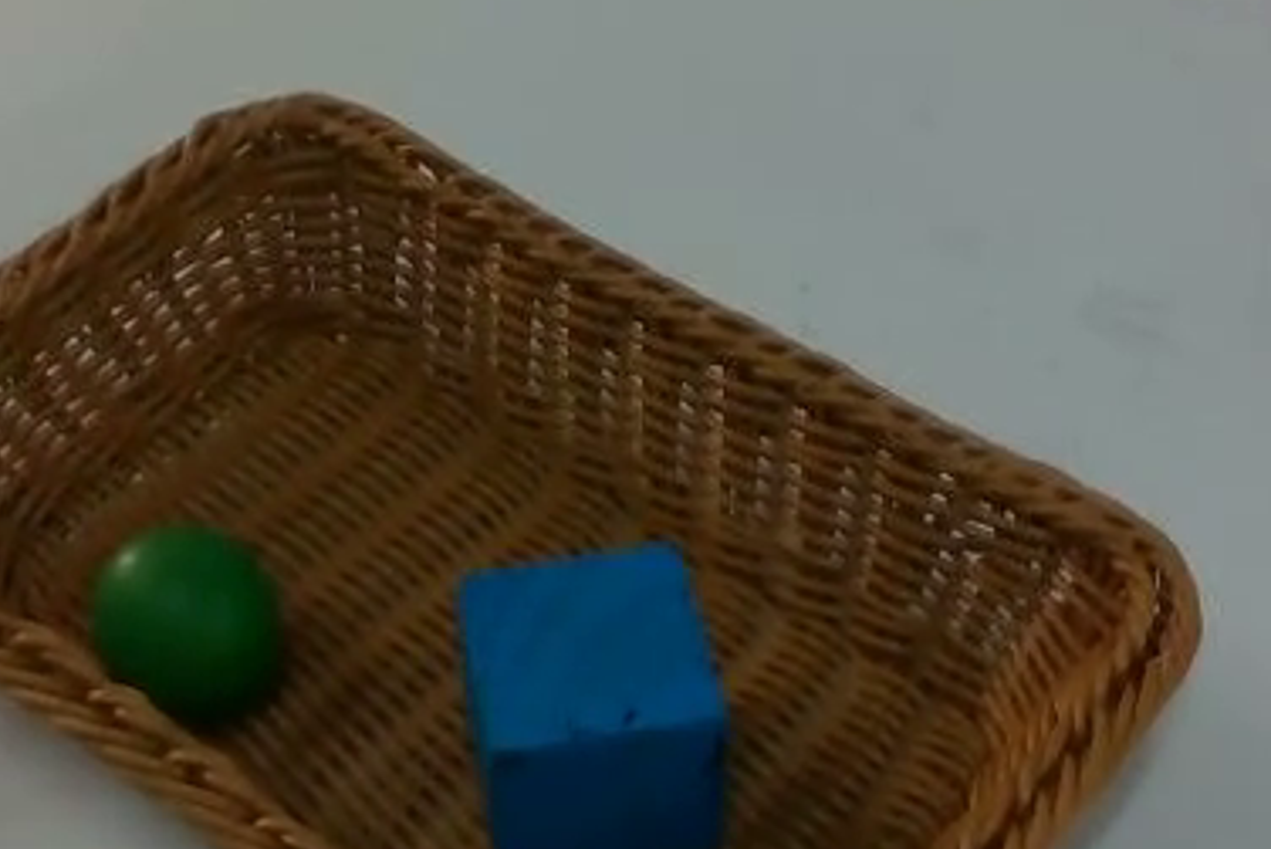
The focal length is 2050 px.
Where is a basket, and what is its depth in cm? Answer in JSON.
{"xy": [305, 336], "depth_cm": 57.6}
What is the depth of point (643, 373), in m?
0.51
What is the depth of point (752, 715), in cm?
48.8
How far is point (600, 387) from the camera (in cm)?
52.6
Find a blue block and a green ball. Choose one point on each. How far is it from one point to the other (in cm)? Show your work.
Blue block: pixel (600, 715), depth ≈ 42.1 cm
Green ball: pixel (187, 603), depth ≈ 46.5 cm
Difference in the image plane ≈ 9.5 cm
Depth difference = 46.5 - 42.1 = 4.4 cm
Total distance = sqrt(difference in the image plane^2 + depth difference^2) = sqrt(9.5^2 + 4.4^2) = 10.5 cm
